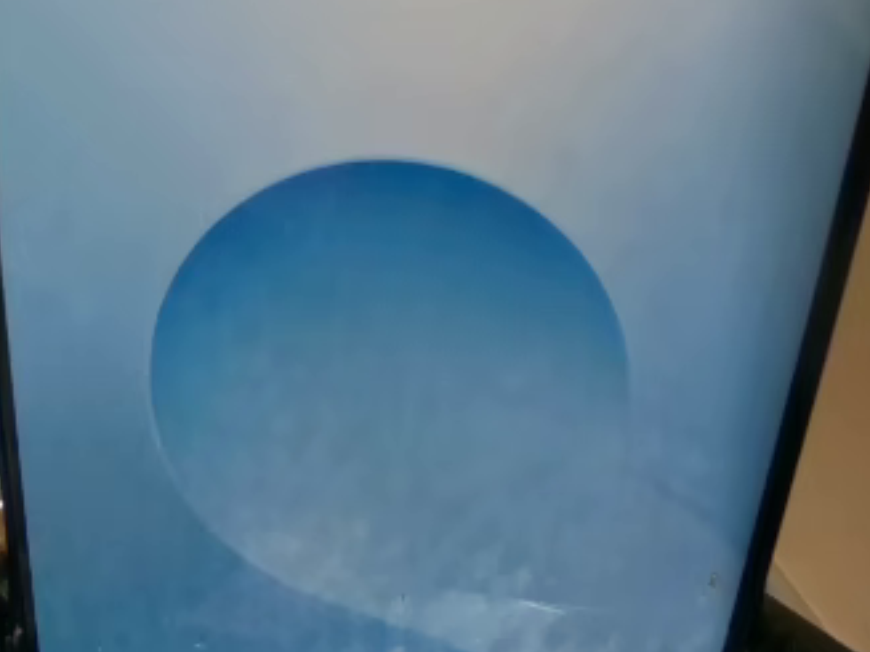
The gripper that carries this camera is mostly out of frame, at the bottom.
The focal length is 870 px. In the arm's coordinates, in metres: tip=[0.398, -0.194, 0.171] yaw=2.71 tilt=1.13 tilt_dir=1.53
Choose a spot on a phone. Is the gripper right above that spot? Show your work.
Phone: at (427, 113)
Going straight down, the gripper lands at: (367, 636)
Gap right in the picture ~ 0.034 m
Gap up in the picture ~ 0.032 m
Picture right, in the arm's axes = (cos(yaw), sin(yaw)) = (cos(2.71), sin(2.71)) = (-0.908, 0.418)
Picture up, in the arm's axes = (-sin(yaw), cos(yaw)) = (-0.418, -0.908)
Move = gap right * picture right + gap up * picture up = 0.034 * (-0.908, 0.418) + 0.032 * (-0.418, -0.908) = (-0.044, -0.015) m
New position = tip + move = (0.398, -0.194) + (-0.044, -0.015) = (0.354, -0.209) m
Distance to move = sqrt((-0.044)**2 + (-0.015)**2) = 0.046 m
Lined up (within 0.02 m)? 0.046 >= 0.02, so no
